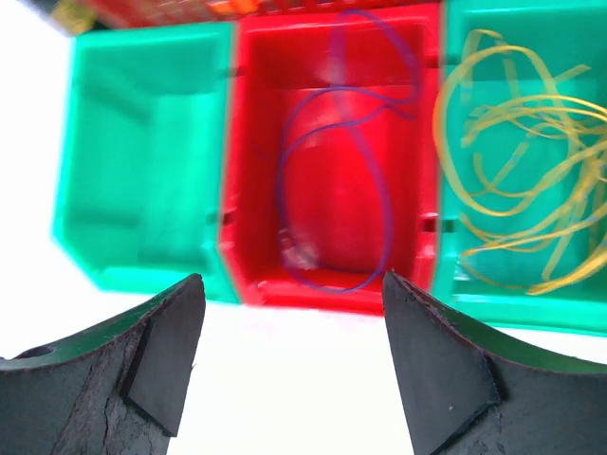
Input: the depth at the surface at x=417, y=157? Report lengths in millimetres. Leave out the unit.
Output: 203
Input: Now determine: the surface at x=461, y=364 or the surface at x=511, y=119, which is farther from the camera?
Output: surface at x=511, y=119
Input: So how far away from us is the surface at x=275, y=402 in this picture? Report lengths in millimetres. Leave out the unit.
Output: 280
Input: Range to the surface at x=369, y=172? Report lengths in millimetres. Leave out the unit.
Output: 276
Input: I'd like the distance from the camera to the surface at x=478, y=165. Report lengths in millimetres. Leave out the unit.
Output: 260
Input: What is the depth value of the surface at x=414, y=25? Report lengths in millimetres. Leave out the unit.
Output: 204
Input: How far apart, point to point, are the surface at x=275, y=402 and the surface at x=461, y=364? Report lengths in millimetres. Leave out the unit.
Output: 232
Input: Could you tell me how far apart the surface at x=417, y=157 and the surface at x=414, y=25 really are? Report lengths in millimetres. Leave out the unit.
Output: 74
